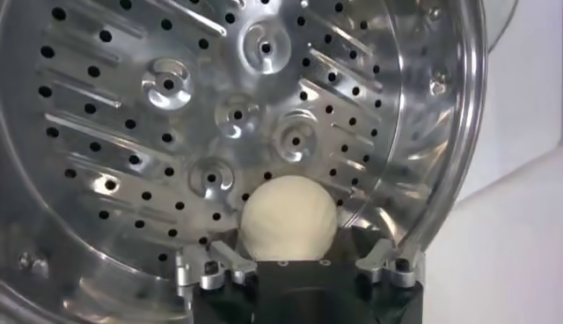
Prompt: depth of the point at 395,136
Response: Approximately 0.25 metres.

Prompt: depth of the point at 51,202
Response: Approximately 0.20 metres.

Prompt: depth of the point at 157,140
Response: Approximately 0.20 metres.

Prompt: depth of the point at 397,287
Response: Approximately 0.15 metres.

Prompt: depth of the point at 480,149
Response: Approximately 0.50 metres.

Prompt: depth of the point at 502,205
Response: Approximately 0.50 metres.

